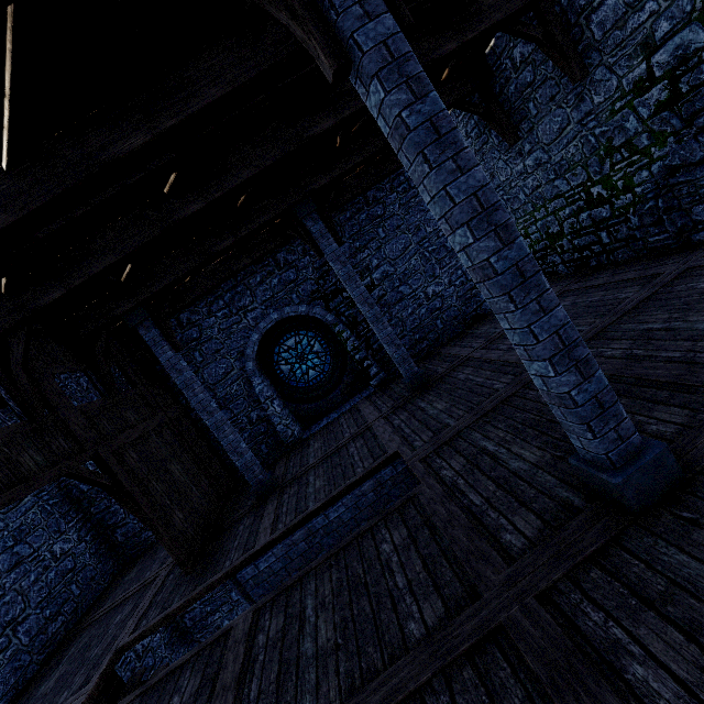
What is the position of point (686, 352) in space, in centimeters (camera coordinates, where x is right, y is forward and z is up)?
(398, 418, -1)

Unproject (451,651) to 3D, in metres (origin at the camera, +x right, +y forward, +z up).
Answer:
(0.76, 2.70, -2.30)

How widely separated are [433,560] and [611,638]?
1678mm

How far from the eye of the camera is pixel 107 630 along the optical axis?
7.18 metres

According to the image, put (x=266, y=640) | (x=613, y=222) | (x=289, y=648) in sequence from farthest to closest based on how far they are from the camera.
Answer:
(x=613, y=222) > (x=266, y=640) > (x=289, y=648)

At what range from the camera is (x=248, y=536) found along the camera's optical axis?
23.6ft

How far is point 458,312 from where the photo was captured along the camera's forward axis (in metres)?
11.9

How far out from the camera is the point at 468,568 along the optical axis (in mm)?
3287

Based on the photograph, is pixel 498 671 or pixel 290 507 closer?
pixel 498 671

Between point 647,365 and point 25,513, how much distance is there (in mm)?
13729

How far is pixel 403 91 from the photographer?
8.21ft

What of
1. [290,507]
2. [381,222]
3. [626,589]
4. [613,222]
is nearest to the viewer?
[626,589]

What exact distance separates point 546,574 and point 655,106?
26.1 ft

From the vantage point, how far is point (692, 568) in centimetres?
230

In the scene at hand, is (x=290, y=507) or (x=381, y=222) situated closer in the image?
(x=290, y=507)

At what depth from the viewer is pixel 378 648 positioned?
3.14 metres

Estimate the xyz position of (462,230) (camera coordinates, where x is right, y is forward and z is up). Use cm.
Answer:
(83, 266, 92)

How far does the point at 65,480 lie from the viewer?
10633 mm

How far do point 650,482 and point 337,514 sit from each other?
4839mm

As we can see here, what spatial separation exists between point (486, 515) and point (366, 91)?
162 inches

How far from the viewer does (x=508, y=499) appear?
3.79 metres

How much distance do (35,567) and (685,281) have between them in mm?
14984

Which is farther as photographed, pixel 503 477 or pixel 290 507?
pixel 290 507
